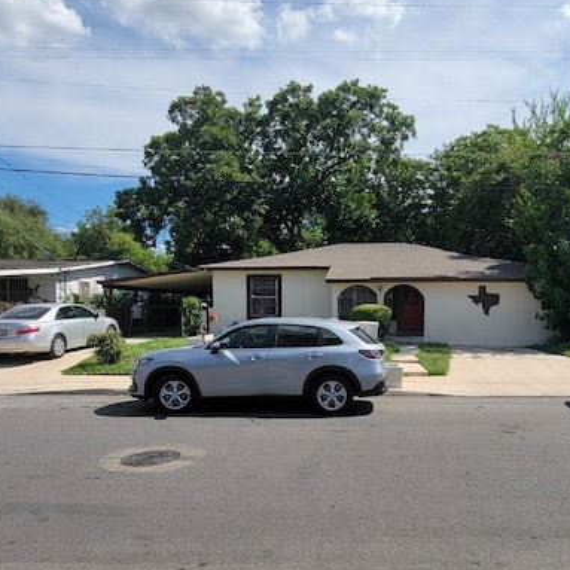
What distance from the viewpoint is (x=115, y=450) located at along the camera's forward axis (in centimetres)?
717

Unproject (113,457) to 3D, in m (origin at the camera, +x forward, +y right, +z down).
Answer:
(6.82, -1.93, 1.98)

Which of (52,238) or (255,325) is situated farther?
(52,238)

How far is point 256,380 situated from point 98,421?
2430 millimetres

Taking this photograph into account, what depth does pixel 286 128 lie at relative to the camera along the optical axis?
38.0m

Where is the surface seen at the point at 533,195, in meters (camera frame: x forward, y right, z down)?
(21.90, 9.44, -3.38)

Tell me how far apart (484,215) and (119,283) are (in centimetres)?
1745

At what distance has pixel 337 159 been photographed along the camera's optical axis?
121 feet

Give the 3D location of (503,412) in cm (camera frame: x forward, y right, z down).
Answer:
(901, 350, 205)

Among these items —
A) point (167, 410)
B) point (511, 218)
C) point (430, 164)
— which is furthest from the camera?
point (430, 164)

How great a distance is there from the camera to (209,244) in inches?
1413

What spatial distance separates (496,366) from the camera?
14.5 meters

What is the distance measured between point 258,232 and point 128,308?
12186 millimetres

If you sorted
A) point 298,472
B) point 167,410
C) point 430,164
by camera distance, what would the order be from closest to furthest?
point 298,472 → point 167,410 → point 430,164

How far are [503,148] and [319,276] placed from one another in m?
13.4

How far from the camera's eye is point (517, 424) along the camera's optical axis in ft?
26.3

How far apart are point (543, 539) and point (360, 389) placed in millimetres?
5025

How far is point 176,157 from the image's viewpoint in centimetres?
3582

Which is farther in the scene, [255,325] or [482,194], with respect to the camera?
[482,194]

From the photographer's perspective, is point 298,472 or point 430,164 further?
point 430,164

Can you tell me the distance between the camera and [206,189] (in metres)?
34.5

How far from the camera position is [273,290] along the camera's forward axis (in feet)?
74.4

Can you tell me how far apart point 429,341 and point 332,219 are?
17.8m
